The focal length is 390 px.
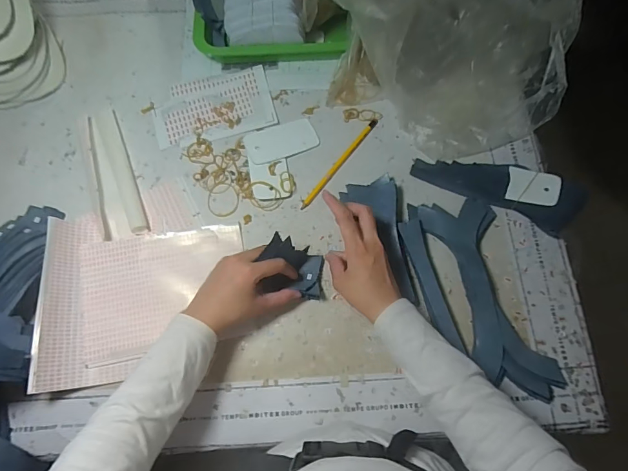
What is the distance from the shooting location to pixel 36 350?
0.430 metres

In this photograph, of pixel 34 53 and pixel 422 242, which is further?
pixel 34 53

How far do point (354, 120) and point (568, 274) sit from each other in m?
0.359

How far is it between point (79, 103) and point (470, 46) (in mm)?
587

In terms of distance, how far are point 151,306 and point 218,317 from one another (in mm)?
130

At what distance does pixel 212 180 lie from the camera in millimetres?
550

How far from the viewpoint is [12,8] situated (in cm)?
53.3

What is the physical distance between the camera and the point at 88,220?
1.703 feet

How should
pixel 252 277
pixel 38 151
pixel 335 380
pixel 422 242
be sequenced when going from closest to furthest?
1. pixel 252 277
2. pixel 335 380
3. pixel 422 242
4. pixel 38 151

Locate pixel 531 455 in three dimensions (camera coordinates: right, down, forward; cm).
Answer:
(18.0, 18.2, 32.2)

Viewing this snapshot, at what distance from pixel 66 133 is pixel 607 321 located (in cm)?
172.4

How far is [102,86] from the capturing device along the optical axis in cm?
60.1

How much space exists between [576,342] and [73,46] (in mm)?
840

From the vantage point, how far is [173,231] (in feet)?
1.725

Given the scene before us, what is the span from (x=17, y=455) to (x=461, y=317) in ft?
1.676

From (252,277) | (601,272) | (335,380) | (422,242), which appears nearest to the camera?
(252,277)

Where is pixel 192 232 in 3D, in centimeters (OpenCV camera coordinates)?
(-16.4, -0.4, 52.6)

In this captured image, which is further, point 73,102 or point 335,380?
point 73,102

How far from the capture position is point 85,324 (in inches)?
18.74

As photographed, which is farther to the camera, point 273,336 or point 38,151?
point 38,151

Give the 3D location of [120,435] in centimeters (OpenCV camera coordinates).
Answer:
(-16.7, 17.2, 33.6)

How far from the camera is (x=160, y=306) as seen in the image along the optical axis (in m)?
0.498

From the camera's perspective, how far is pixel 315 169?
55.6cm
